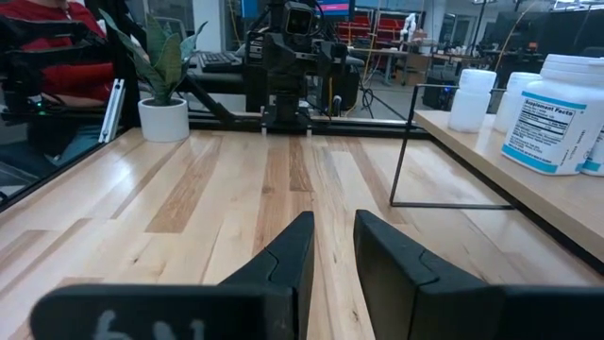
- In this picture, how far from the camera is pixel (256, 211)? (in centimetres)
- 39.8 cm.
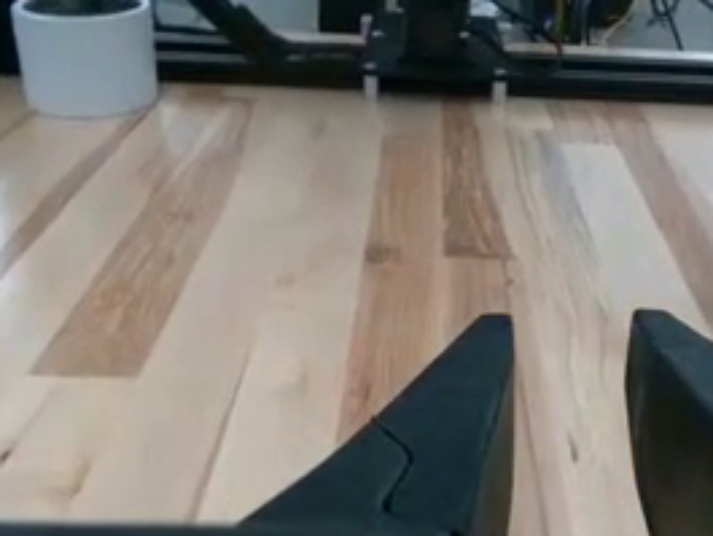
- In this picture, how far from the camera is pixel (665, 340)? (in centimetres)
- 9.3 cm.
